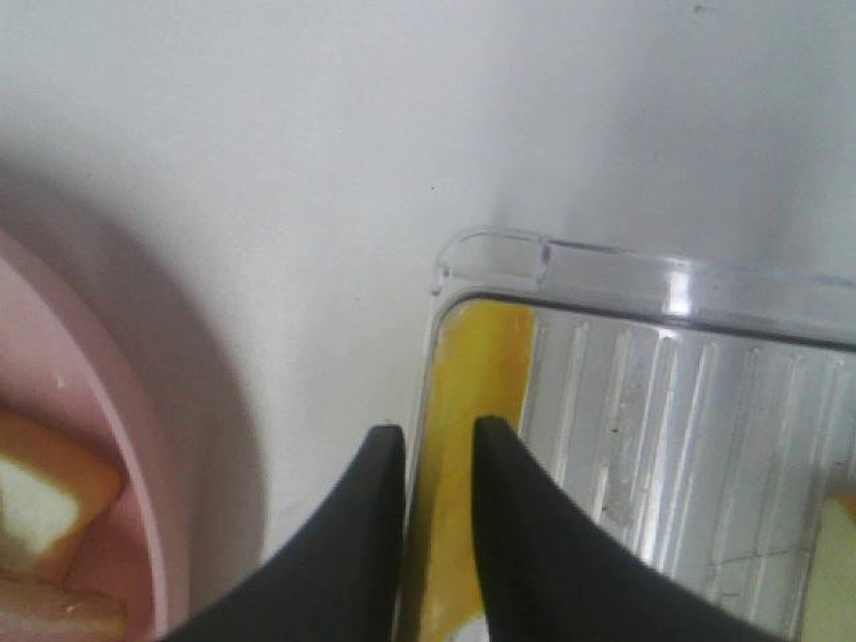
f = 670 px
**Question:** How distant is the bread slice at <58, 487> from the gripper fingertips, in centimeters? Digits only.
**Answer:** 9.7

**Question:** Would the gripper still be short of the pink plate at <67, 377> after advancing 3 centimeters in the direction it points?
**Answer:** yes

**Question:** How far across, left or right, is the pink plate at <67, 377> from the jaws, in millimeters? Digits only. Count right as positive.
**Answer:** -93

